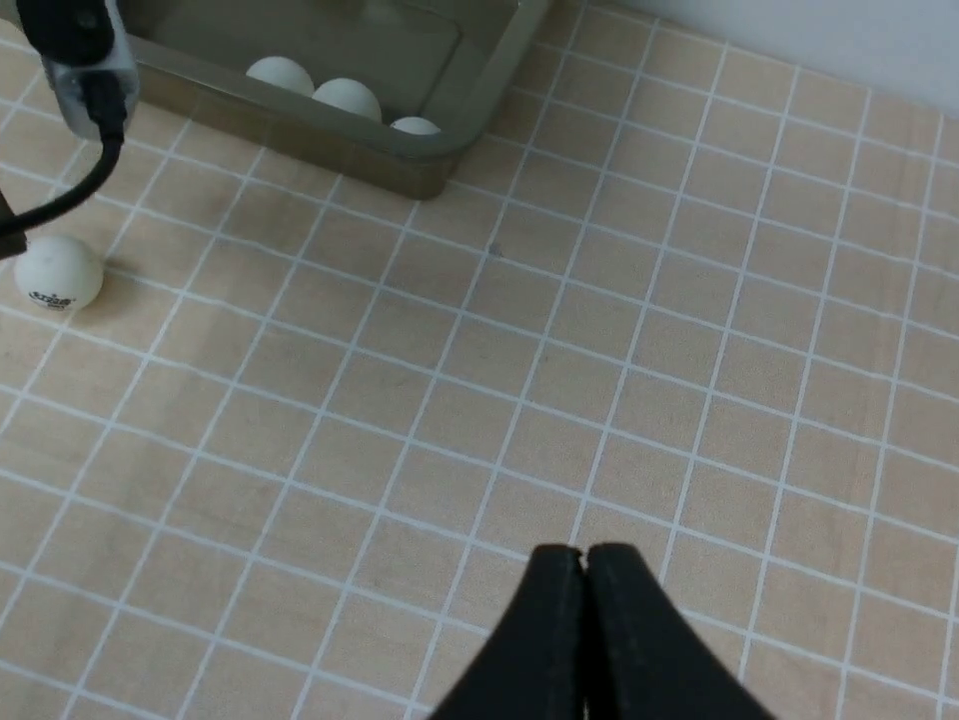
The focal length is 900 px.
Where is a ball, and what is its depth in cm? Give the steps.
Position in the image: (57, 268)
Edges: (42, 306), (76, 239)
Size in the image = sqrt((76 - 42)^2 + (306 - 239)^2) = 75 px
Actual size ≈ 3.8 cm
Depth = focal length * actual size / size in the image = 900 * 3.8 / 75 = 45.6 cm
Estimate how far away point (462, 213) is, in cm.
52.4
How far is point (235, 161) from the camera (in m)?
0.525
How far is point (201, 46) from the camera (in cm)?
55.5
